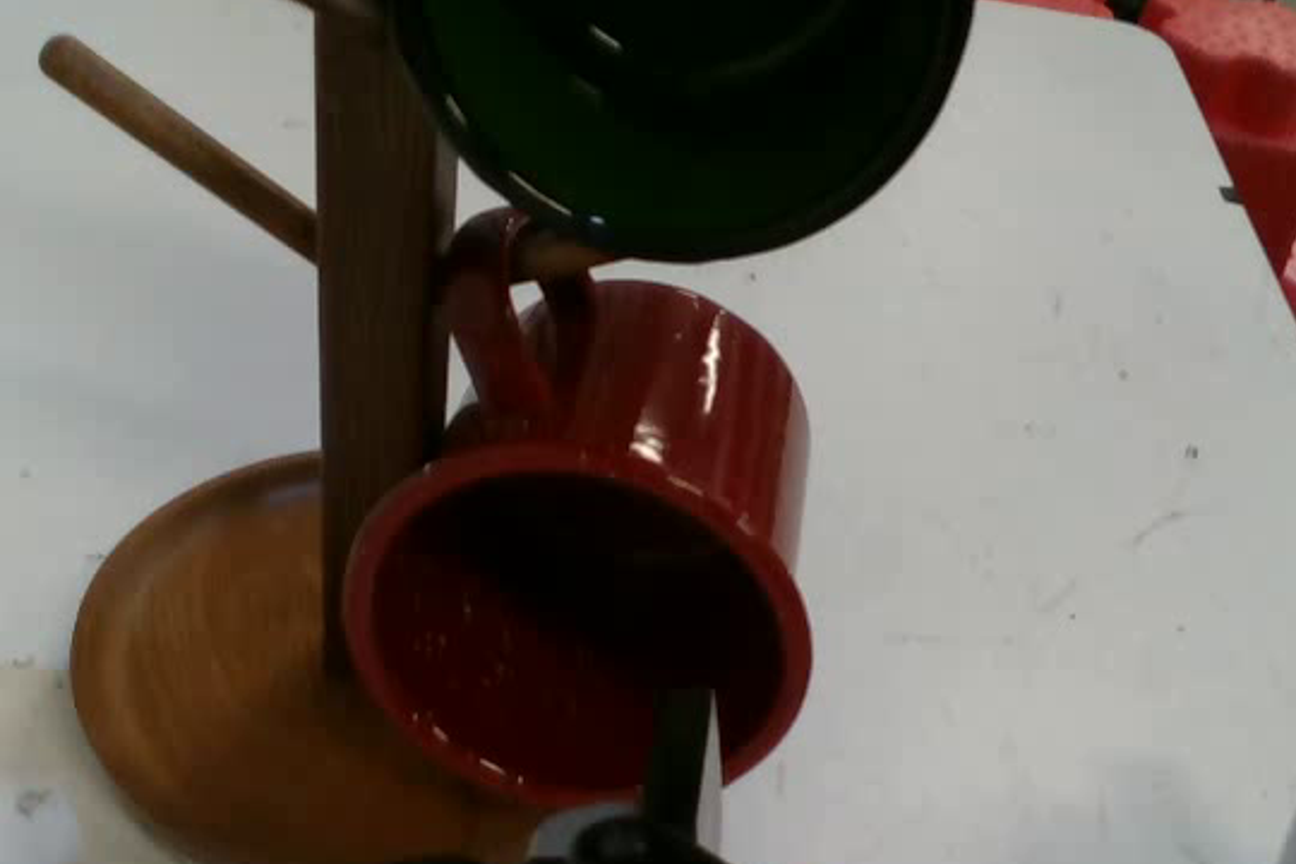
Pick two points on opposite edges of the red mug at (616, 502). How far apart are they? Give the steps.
Actual size ~ 12.3 cm
Edges: (522, 797), (683, 292)
Size in pixels = sqrt((683 - 522)**2 + (797 - 292)**2) = 530 px
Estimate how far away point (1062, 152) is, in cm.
72.0
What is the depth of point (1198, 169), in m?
0.729
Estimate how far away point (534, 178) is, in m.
0.244
